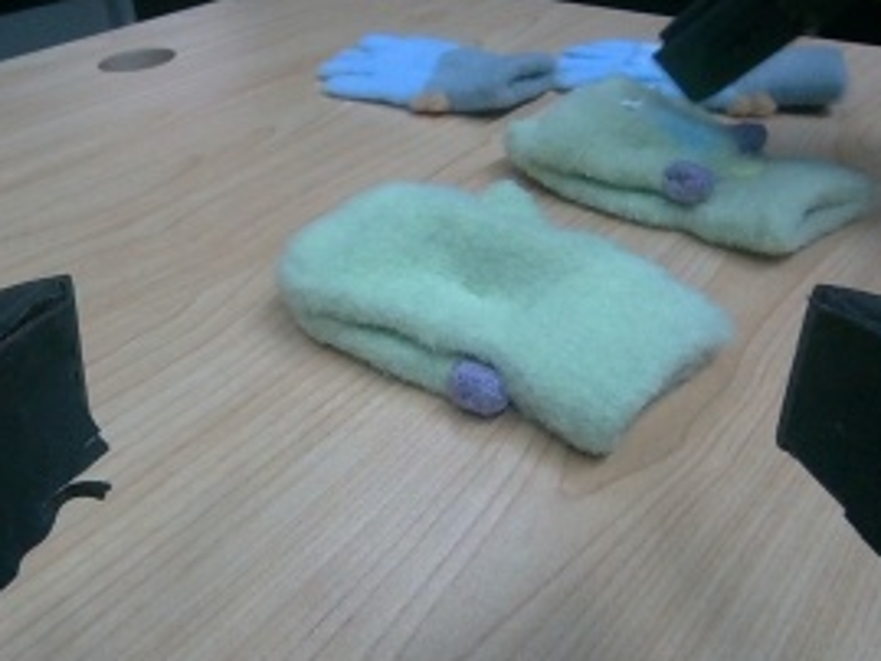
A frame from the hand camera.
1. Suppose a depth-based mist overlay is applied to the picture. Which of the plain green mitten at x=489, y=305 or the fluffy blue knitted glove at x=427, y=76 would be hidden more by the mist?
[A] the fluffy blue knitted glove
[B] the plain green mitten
[A]
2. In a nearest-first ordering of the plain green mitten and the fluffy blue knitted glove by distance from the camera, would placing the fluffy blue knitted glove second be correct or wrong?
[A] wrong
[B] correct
[B]
